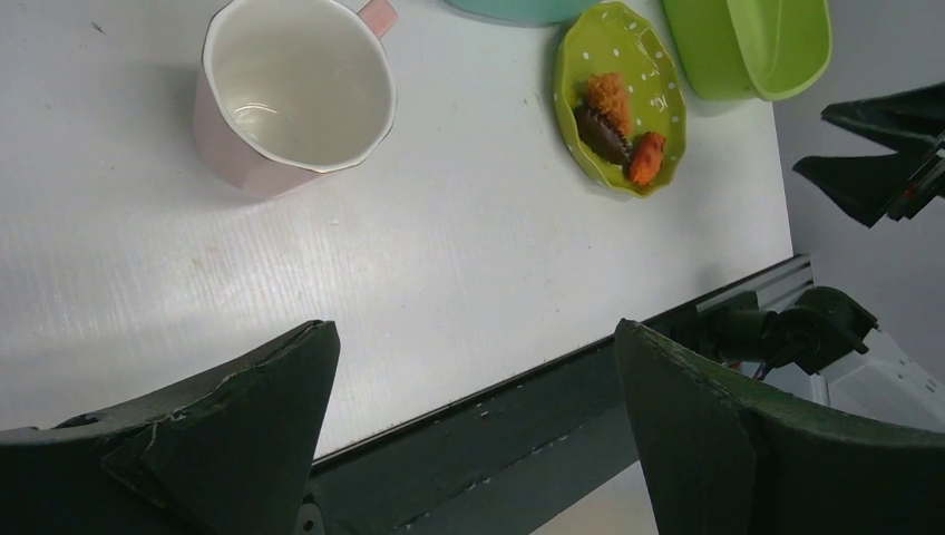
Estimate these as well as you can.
**Question:** Which side of centre, right or left, is the only one the mug @ (x=296, y=94) is absent from?
**Answer:** Right.

**Question:** Suppose the picture were reflected as in a mirror. Where would the gripper sit relative to the mug @ (x=296, y=94), right or left?
**Answer:** Left.

